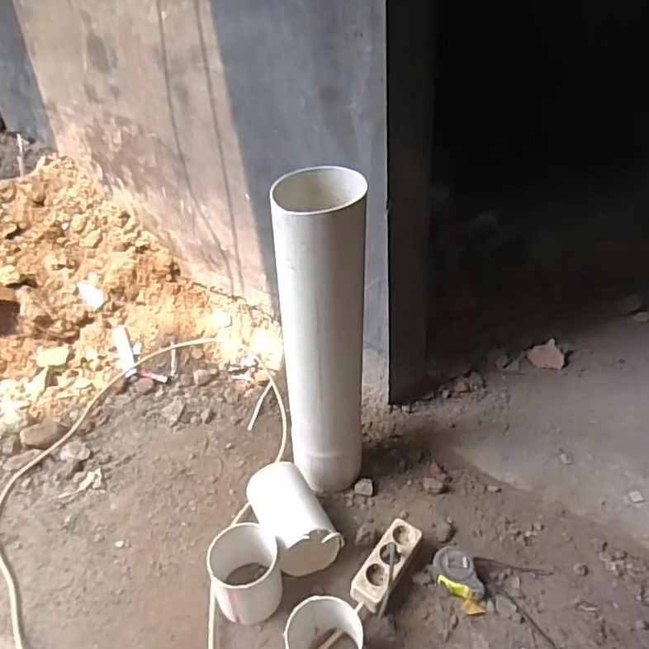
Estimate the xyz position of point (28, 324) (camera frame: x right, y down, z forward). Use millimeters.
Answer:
(-874, 1, 1640)

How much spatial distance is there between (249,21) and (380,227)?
1.526 feet

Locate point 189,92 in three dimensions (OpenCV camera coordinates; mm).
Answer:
(-312, -535, 1284)

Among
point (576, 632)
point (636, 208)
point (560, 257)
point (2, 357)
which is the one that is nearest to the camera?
point (576, 632)

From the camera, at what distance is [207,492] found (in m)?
1.192

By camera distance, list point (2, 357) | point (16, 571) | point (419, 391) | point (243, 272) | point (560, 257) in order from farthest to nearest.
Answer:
point (560, 257) → point (2, 357) → point (243, 272) → point (419, 391) → point (16, 571)

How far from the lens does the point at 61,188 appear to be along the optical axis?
1827mm

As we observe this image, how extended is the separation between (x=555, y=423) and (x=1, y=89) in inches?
84.35

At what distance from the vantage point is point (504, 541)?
3.426ft

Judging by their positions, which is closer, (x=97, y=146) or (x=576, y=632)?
(x=576, y=632)

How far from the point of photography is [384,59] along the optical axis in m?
0.903

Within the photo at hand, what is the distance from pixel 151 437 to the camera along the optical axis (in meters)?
1.366

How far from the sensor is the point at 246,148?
122.7cm

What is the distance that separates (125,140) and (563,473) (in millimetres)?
1402

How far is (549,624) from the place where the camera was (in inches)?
35.73

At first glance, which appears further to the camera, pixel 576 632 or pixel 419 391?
pixel 419 391

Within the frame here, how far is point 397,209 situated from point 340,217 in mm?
297

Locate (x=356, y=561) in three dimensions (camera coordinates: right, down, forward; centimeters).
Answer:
(5.7, 42.6, 100.0)

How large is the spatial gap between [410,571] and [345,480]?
0.245 meters

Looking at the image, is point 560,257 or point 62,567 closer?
point 62,567

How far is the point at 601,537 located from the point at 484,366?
490 millimetres

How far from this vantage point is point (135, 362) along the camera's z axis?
5.187 feet

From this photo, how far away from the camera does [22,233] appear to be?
1.755 m
